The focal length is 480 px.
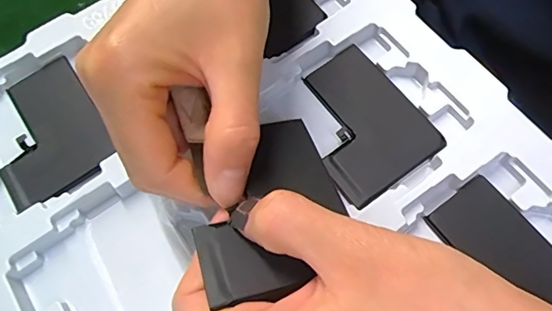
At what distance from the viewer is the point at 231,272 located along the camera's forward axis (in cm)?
16.8

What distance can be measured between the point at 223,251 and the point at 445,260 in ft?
0.248

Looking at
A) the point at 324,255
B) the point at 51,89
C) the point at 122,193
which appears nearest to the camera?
the point at 324,255

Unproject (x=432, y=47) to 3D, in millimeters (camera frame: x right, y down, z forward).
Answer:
(85, -58, 259)

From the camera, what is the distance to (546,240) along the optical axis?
22.4cm

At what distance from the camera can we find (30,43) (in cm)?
28.3

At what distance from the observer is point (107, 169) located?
0.811ft

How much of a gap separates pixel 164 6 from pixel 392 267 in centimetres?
11.8

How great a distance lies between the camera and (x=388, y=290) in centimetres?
13.9

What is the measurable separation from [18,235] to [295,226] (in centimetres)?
15.8

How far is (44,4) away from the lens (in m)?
0.314

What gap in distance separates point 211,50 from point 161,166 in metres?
0.047

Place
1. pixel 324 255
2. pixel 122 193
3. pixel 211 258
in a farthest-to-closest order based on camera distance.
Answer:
pixel 122 193 → pixel 211 258 → pixel 324 255

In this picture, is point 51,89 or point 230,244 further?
point 51,89

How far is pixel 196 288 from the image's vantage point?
0.171 m

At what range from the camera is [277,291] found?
0.544 feet

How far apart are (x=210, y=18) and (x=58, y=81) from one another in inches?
5.86

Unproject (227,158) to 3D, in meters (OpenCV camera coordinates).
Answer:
(-0.018, 0.001, 0.179)

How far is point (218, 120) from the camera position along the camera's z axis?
0.176m

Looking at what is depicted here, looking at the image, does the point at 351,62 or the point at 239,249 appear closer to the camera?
the point at 239,249

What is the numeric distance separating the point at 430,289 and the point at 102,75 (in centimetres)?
12.6

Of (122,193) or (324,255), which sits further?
(122,193)

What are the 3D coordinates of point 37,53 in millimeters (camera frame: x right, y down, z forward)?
(-139, -59, 282)
